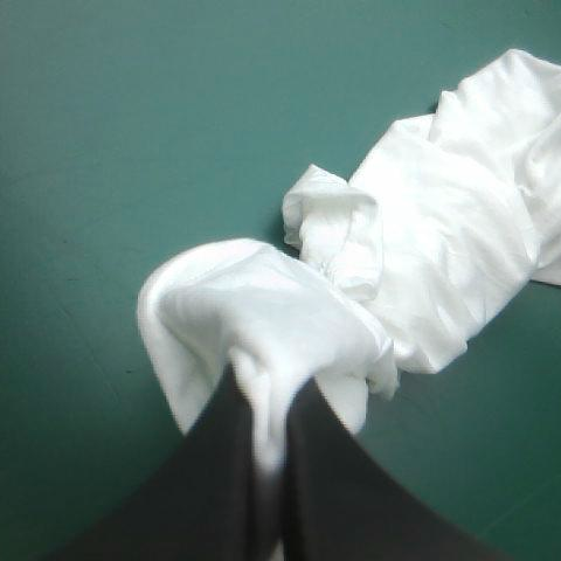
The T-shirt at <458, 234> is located 0.247 meters from the end effector's fingertips.
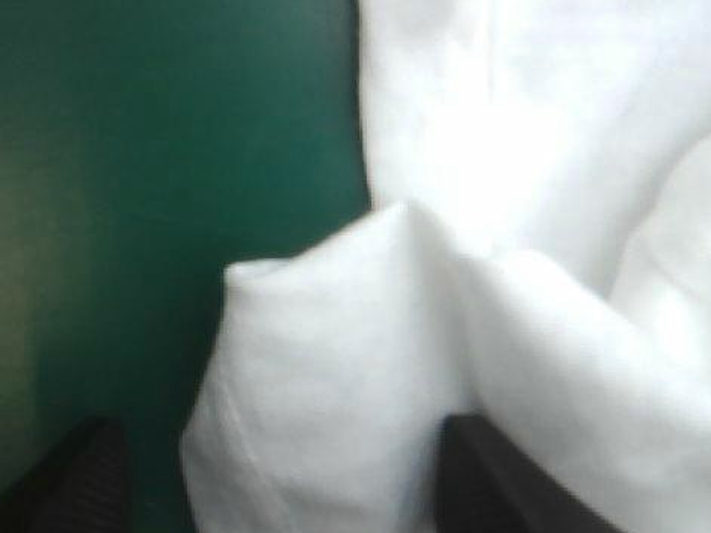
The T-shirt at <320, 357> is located 0.023 meters from the end effector's fingertips.
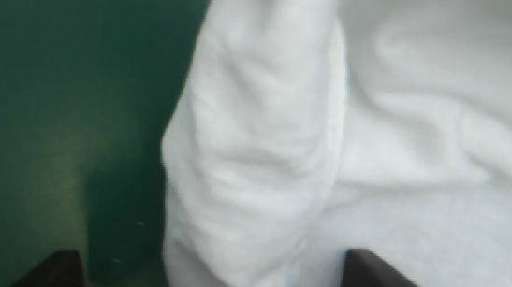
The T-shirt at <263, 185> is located 0.045 meters from the end effector's fingertips.
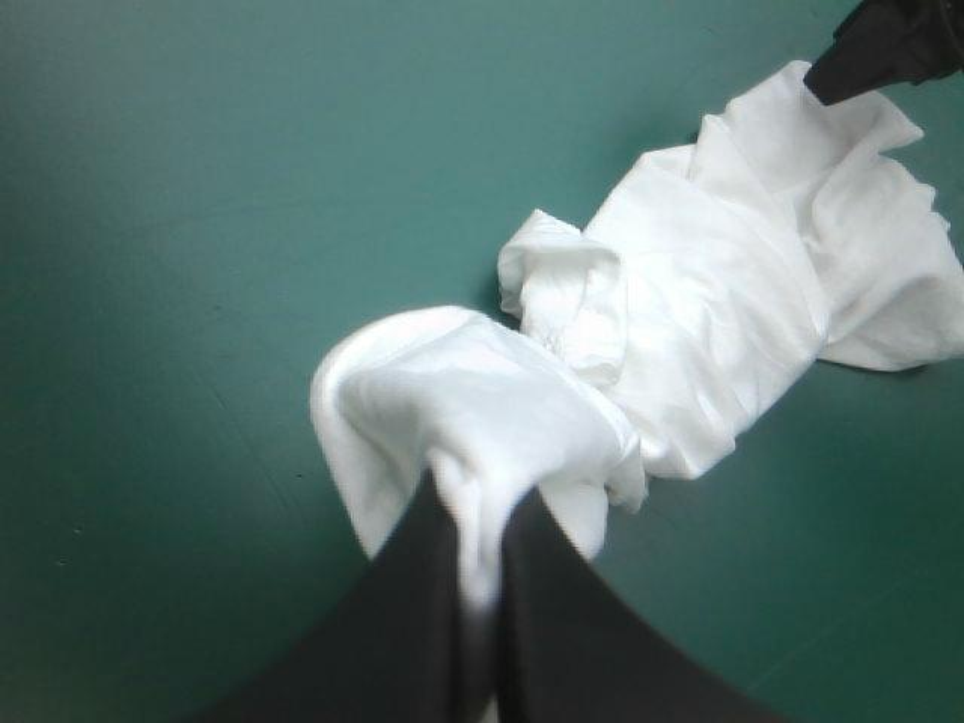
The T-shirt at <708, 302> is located 0.248 meters from the end effector's fingertips.
